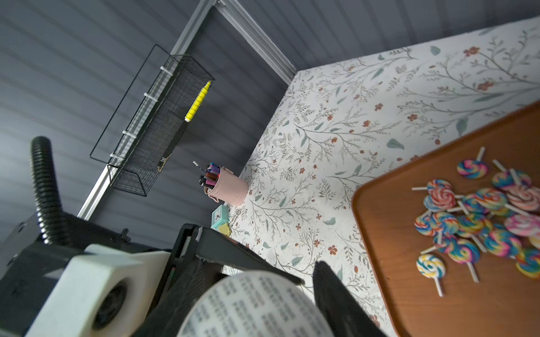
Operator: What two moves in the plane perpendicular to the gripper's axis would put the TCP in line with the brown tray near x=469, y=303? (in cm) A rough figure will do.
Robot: It's 23 centimeters to the right and 13 centimeters down in the gripper's frame.
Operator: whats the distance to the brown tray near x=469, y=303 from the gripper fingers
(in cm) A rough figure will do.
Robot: Something like 27 centimeters.
